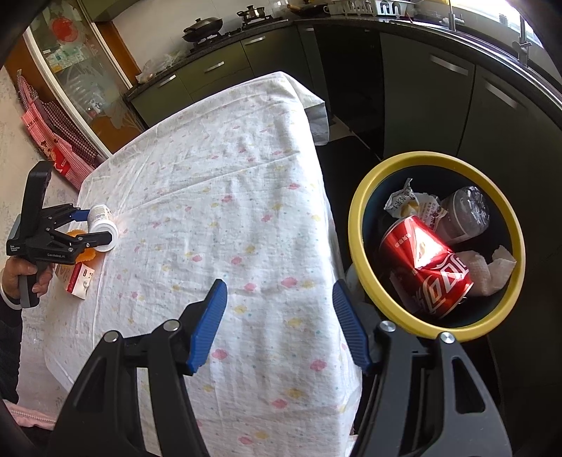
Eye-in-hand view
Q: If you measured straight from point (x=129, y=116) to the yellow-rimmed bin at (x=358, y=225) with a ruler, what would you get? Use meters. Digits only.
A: 1.605
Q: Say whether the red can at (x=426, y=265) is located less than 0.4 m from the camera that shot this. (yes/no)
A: yes
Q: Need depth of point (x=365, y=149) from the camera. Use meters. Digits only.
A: 1.107
